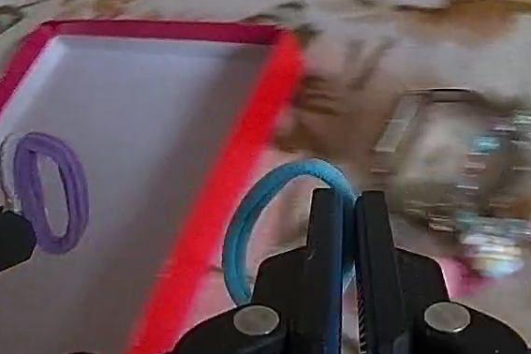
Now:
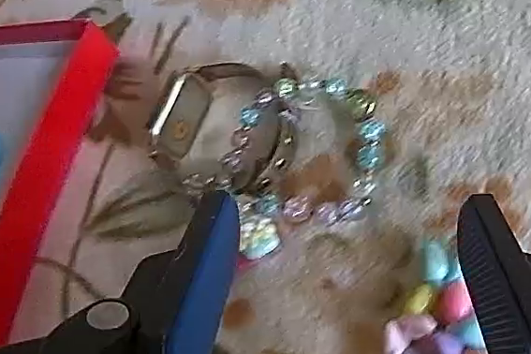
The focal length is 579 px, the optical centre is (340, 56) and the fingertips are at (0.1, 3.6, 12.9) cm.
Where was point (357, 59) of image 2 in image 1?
out of view
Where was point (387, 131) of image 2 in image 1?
out of view
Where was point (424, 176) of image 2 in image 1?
out of view
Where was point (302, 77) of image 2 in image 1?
out of view
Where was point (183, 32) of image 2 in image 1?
[387, 52]
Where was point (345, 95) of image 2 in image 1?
out of view
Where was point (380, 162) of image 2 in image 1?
out of view
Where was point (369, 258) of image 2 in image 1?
out of view
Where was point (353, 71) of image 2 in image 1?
out of view
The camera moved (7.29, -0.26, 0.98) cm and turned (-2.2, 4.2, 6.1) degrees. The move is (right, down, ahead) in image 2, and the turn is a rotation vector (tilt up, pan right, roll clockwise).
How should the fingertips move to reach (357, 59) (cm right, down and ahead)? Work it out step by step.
Match in image 1: out of view, so can't triangulate
Estimated depth ≈ 20.5 cm
Right of the camera = (x − centre x) × depth ÷ focal length = (357 − 340) × 20.5 ÷ 579 = 0.6 cm
Down from the camera = (y − centre y) × depth ÷ focal length = (59 − 56) × 20.5 ÷ 579 = 0.1 cm
Offset = (right, down, depth) − fingertips = (0.6, 0.1, 20.5) − (0.1, 3.6, 12.9) = (0.5, -3.5, 7.6) cm
Would closing now pinch that exact spot? no
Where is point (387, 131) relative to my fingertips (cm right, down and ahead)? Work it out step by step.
Match in image 1: out of view, so can't triangulate
Estimated depth ≈ 18.3 cm
Right of the camera = (x − centre x) × depth ÷ focal length = (387 − 340) × 18.3 ÷ 579 = 1.5 cm
Down from the camera = (y − centre y) × depth ÷ focal length = (131 − 56) × 18.3 ÷ 579 = 2.4 cm
Offset = (right, down, depth) − fingertips = (1.5, 2.4, 18.3) − (0.1, 3.6, 12.9) = (1.4, -1.2, 5.4) cm
Would closing now pinch that exact spot? no
